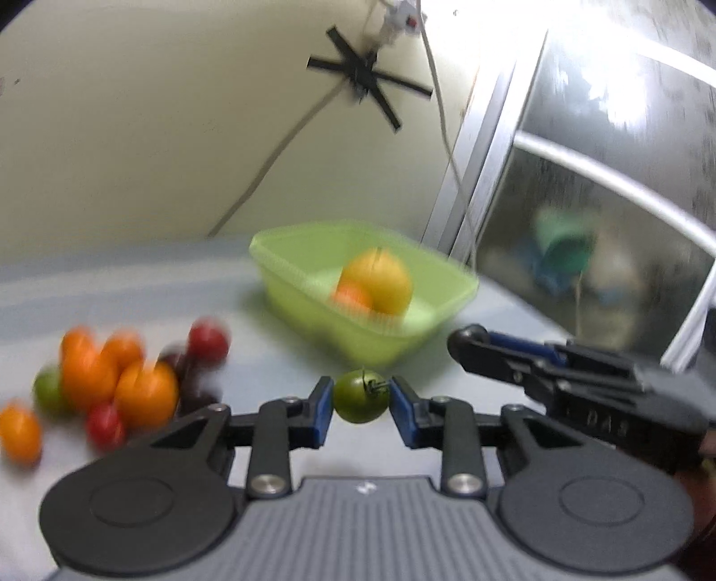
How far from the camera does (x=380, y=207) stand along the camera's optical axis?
556 millimetres

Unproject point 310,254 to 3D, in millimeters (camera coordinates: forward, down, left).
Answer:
(341, -56, 58)

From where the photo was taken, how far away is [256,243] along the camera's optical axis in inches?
10.80

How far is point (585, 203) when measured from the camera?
1.482 feet

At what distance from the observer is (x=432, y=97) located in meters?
0.48

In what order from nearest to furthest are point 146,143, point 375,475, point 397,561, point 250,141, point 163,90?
point 397,561, point 375,475, point 163,90, point 146,143, point 250,141

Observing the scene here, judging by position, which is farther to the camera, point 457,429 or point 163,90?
point 163,90

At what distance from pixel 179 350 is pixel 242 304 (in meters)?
0.10

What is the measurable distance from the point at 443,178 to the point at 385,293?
1.434 feet

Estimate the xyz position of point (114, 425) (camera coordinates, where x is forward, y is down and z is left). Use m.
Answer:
(0.125, 0.059, 0.127)

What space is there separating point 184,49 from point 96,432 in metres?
0.38

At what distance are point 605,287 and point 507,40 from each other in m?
0.49

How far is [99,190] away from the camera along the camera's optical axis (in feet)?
0.90

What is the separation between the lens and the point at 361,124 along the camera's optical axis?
1.443 ft

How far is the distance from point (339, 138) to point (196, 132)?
20.4 cm

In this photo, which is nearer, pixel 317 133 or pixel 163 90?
pixel 163 90

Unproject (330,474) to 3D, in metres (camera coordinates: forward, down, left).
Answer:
(0.165, 0.090, 0.020)

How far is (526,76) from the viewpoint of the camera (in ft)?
1.50

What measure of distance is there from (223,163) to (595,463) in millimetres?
438

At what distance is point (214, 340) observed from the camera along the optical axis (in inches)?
7.88

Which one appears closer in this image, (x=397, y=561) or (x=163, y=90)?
(x=397, y=561)

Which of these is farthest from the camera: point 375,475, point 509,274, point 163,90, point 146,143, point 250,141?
point 509,274

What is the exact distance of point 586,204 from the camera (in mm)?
449
